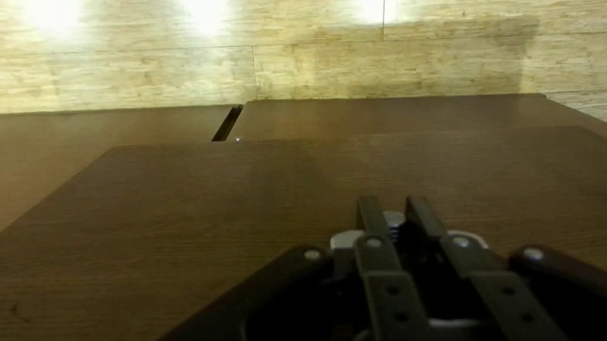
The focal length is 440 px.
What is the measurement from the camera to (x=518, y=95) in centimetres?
106.9

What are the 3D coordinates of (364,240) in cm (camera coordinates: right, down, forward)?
(1.8, 2.1, 12.9)

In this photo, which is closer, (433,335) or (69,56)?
(433,335)

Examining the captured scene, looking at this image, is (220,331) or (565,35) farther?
(565,35)

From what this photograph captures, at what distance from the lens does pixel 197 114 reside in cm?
99.7

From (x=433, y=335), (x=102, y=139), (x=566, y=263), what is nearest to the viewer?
(x=433, y=335)

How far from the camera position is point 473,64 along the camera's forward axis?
1.064 m

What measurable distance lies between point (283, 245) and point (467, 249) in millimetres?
117

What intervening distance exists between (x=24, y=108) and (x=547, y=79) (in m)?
1.302

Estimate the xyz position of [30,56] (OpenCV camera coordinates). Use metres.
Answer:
(-0.640, -0.268, 1.045)

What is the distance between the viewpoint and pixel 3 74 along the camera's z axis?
106.0 centimetres

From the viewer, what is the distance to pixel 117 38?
1.030 metres

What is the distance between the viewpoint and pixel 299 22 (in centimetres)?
102.0

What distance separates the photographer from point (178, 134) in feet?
2.758

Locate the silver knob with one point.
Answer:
(392,219)

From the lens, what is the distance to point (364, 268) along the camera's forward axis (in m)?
0.111

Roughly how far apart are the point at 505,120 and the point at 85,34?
941mm

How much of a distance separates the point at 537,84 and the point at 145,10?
0.963 metres
